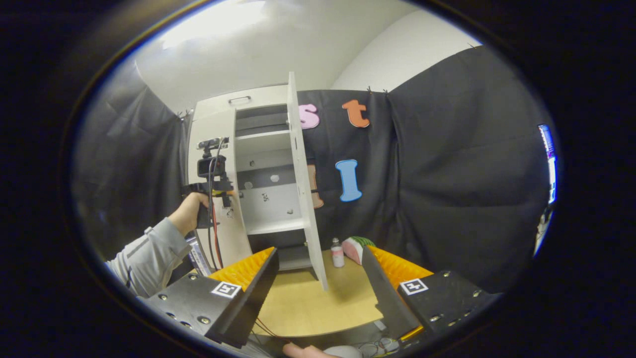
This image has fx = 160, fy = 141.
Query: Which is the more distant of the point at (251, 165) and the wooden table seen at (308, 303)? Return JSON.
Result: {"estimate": "point at (251, 165)"}
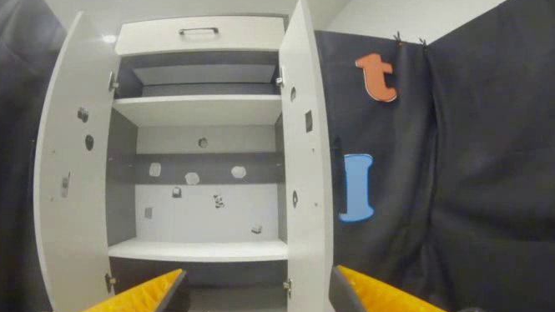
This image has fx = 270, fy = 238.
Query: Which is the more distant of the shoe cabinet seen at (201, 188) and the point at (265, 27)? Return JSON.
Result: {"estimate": "shoe cabinet seen at (201, 188)"}
